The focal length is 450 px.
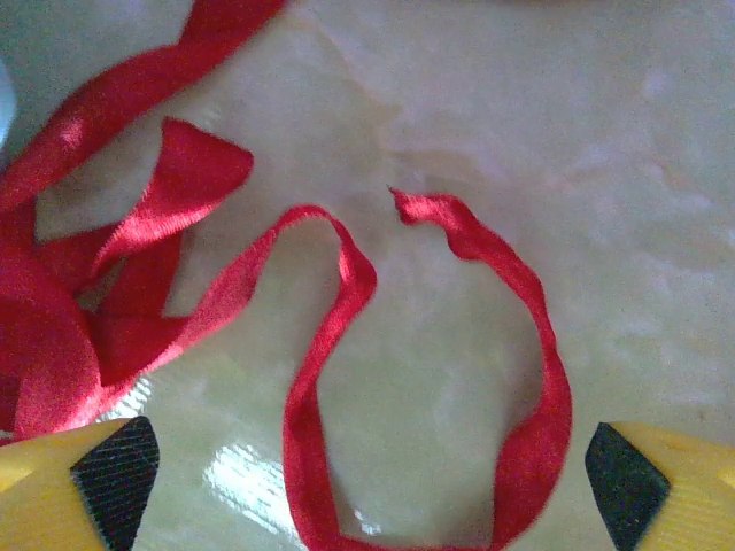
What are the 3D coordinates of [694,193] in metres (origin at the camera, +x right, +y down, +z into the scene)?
(0.086, -0.022, 0.118)

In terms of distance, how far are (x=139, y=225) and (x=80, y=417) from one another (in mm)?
54

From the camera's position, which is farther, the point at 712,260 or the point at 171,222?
the point at 712,260

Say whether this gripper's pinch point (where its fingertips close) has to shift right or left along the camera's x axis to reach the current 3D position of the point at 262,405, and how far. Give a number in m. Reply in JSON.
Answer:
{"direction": "left", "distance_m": 0.031}

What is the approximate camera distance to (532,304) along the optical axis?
118 mm

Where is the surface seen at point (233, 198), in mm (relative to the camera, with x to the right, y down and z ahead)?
(-33, -19, 113)

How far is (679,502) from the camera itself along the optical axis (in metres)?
0.073

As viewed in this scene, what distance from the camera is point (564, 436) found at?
0.124m

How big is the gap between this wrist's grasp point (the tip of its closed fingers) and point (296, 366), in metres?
0.036

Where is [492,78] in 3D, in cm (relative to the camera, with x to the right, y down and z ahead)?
(3.0, -4.8, 10.9)

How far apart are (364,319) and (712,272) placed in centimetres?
9.6

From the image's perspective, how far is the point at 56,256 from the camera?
107 mm

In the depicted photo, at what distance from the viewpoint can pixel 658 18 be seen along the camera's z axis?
107 millimetres

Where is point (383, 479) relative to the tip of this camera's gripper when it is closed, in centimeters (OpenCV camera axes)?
(0.4, 3.1, 3.9)

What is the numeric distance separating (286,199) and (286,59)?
33 mm

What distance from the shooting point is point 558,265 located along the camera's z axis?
121 mm

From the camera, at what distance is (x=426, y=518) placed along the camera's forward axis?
13.8cm

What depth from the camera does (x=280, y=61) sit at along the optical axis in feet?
0.349

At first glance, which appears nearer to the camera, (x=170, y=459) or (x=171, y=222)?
(x=171, y=222)

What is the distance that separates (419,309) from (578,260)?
0.045 metres

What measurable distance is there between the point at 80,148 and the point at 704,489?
0.438 ft

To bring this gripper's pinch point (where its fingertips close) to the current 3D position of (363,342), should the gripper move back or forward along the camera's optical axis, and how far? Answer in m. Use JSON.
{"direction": "forward", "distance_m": 0.028}

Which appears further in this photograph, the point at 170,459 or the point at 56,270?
the point at 170,459

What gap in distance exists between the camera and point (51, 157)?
0.097 meters

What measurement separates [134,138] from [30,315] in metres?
0.048
